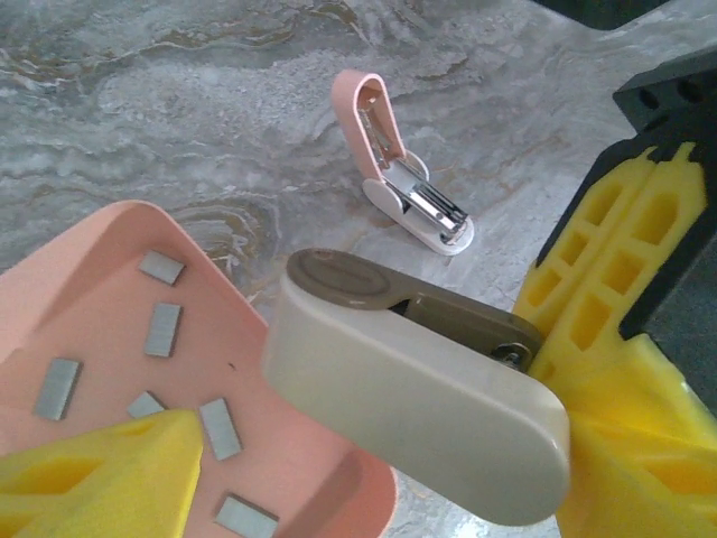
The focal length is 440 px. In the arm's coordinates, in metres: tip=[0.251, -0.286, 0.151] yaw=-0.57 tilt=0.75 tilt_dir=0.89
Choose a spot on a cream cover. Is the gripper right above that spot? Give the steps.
Cream cover: pixel (415, 392)
Where the gripper would land: (370, 435)
Error right in the picture ≈ 0.006 m
Error up in the picture ≈ 0.007 m
Picture right, in the arm's axes = (cos(yaw), sin(yaw)) = (cos(-0.57), sin(-0.57)) = (0.842, -0.540)
Picture up, in the arm's axes = (-sin(yaw), cos(yaw)) = (0.540, 0.842)
Move = error right * picture right + error up * picture up = 0.006 * (0.842, -0.540) + 0.007 * (0.540, 0.842) = (0.009, 0.003) m
Goal = tip + move = (0.251, -0.286) + (0.009, 0.003) = (0.260, -0.283) m
Distance to move = sqrt(0.009^2 + 0.003^2) = 0.009 m
Lined up (within 0.02 m)? 0.009 < 0.02, so yes
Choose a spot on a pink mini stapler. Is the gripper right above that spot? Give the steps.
Pink mini stapler: pixel (398, 168)
Where the gripper would land: (370, 435)
Error right in the picture ≈ 0.027 m
Error up in the picture ≈ 0.127 m
Picture right, in the arm's axes = (cos(yaw), sin(yaw)) = (cos(-0.57), sin(-0.57)) = (0.842, -0.540)
Picture up, in the arm's axes = (-sin(yaw), cos(yaw)) = (0.540, 0.842)
Move = error right * picture right + error up * picture up = 0.027 * (0.842, -0.540) + 0.127 * (0.540, 0.842) = (0.091, 0.092) m
Goal = tip + move = (0.251, -0.286) + (0.091, 0.092) = (0.342, -0.194) m
Distance to move = sqrt(0.091^2 + 0.092^2) = 0.129 m
Lined up (within 0.02 m)? 0.129 >= 0.02, so no
